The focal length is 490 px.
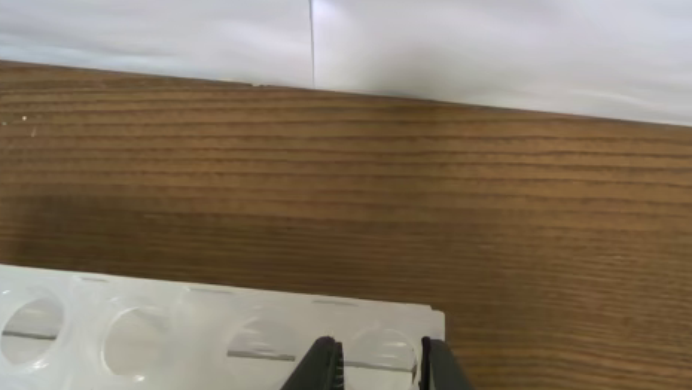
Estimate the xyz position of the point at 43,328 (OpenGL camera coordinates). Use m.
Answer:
(-0.077, -0.034, -0.128)

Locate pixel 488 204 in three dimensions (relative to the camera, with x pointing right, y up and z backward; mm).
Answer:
(73, -5, -244)

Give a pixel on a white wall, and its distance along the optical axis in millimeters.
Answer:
(503,21), 225 millimeters

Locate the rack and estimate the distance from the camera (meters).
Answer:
(130,378), 0.121 meters

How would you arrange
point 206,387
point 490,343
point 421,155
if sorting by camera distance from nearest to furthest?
point 206,387
point 490,343
point 421,155

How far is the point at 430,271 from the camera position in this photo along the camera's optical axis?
227 millimetres

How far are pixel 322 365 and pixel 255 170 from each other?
178mm

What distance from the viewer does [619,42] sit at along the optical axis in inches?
8.90

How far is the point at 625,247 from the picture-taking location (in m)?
0.232

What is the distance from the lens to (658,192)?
247 millimetres

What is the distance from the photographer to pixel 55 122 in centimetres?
26.9

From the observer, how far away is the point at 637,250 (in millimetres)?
231

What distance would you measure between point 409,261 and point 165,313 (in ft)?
0.423

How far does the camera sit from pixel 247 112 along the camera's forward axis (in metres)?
0.272

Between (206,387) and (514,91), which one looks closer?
(206,387)

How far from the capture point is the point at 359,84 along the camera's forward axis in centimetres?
27.3

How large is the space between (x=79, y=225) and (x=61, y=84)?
0.092 meters

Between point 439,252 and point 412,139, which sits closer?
point 439,252

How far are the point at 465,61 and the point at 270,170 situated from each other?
0.114m
